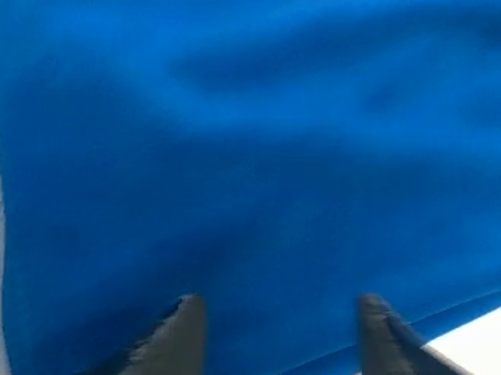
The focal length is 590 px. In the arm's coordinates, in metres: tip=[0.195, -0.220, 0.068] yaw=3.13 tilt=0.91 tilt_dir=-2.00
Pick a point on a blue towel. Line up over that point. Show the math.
Blue towel: pixel (282, 136)
Where the gripper would land: (215, 276)
Gap right in the image ≈ 0.019 m
Gap up in the image ≈ 0.045 m
Image right, in the arm's axes = (cos(yaw), sin(yaw)) = (cos(3.13), sin(3.13)) = (-1.000, 0.012)
Image up, in the arm's axes = (-sin(yaw), cos(yaw)) = (-0.012, -1.000)
Move = gap right * image right + gap up * image up = 0.019 * (-1.000, 0.012) + 0.045 * (-0.012, -1.000) = (-0.020, -0.045) m
Target = tip + move = (0.195, -0.220) + (-0.020, -0.045) = (0.175, -0.265) m
Length of the move = sqrt((-0.020)^2 + (-0.045)^2) = 0.049 m
Lined up to begin with (within 0.02 m)? 0.049 >= 0.02, so no
